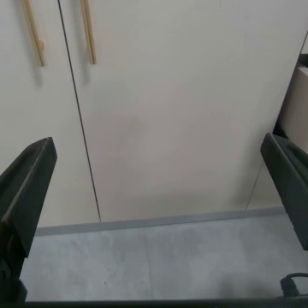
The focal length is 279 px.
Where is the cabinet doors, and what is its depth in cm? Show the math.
Pixel: (165, 111)
Edges: (80, 110), (279, 110)
Span in the image = 279 - 80 = 199 px
Real span ~ 38.3 cm
Depth = focal length * real span / span in the image = 279 * 38.3 / 199 = 53.7 cm
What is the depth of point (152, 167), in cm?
60.1
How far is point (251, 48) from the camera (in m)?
0.453
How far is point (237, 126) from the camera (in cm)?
55.8
